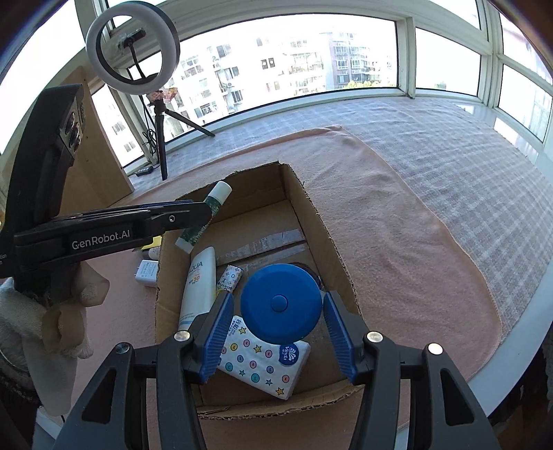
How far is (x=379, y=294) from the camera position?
202 millimetres

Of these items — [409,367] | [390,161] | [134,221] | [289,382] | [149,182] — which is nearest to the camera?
[409,367]

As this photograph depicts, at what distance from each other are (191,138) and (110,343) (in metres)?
0.55

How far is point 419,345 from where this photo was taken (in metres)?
0.16

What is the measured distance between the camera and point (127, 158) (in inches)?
20.80

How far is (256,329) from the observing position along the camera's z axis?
4.22 inches

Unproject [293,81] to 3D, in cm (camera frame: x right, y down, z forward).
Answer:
(4.7, -47.8, 51.2)

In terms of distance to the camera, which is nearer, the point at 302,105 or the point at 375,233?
the point at 375,233

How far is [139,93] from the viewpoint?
1.023 ft

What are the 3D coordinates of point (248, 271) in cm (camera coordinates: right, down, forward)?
(-3.4, 3.6, 24.6)

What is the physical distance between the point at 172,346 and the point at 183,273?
0.19 metres

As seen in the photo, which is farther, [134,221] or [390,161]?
[390,161]

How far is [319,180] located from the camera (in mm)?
322

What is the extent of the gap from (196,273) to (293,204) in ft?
0.50

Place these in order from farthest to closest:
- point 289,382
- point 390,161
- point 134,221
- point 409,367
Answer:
point 390,161, point 289,382, point 134,221, point 409,367

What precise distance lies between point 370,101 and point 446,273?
1.937ft

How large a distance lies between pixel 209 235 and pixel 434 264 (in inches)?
11.78

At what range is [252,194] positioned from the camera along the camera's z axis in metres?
0.29

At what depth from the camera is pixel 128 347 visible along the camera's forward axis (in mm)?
62

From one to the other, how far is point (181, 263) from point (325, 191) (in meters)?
0.22

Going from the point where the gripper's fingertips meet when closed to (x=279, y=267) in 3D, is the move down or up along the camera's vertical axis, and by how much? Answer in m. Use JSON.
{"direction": "up", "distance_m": 0.022}

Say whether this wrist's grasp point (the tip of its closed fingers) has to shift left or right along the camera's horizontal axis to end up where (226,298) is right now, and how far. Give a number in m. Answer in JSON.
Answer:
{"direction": "left", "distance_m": 0.028}

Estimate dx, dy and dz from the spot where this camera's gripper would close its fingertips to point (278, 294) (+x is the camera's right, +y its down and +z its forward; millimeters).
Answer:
(0, -7, -17)

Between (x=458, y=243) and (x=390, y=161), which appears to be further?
(x=390, y=161)

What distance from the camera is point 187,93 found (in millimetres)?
468

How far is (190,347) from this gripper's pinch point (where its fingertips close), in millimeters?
67

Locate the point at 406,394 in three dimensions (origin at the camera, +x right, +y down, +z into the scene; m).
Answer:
(0.122, 0.146, 0.134)
